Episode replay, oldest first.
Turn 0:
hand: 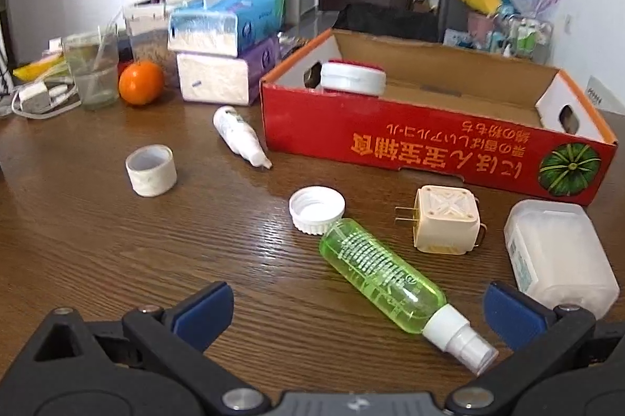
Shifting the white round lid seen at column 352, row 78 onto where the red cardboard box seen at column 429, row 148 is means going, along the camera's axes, 2.7 inches to the right, 2.0 inches down and 1.5 inches forward.
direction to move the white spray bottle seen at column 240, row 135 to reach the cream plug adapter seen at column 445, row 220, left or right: right
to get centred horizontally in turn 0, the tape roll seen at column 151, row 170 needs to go right.
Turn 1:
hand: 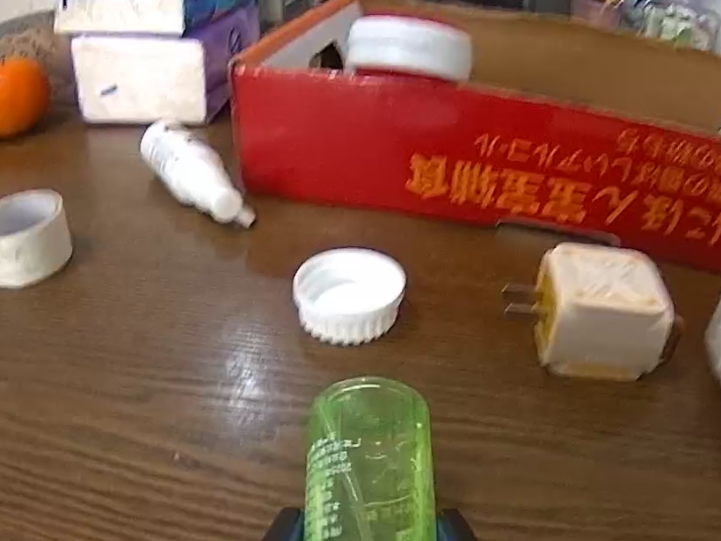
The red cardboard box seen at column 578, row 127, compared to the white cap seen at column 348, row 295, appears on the right side in the image.
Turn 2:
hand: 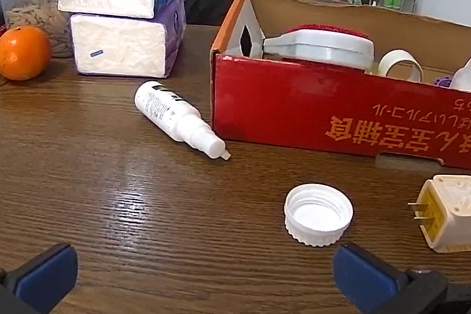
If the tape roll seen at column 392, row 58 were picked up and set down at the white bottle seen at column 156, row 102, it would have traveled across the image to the left.
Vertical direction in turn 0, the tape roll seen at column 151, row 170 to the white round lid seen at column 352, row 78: up.
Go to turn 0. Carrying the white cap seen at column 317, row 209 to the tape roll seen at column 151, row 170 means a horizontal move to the left in the frame.
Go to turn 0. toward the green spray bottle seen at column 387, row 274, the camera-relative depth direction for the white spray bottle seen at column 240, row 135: closer
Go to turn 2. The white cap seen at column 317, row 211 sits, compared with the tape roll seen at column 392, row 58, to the left in the photo.
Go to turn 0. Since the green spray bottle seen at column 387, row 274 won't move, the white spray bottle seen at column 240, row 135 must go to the right in the image to meet it.
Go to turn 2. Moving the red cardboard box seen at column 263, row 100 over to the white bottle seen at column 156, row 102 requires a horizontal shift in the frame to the left.
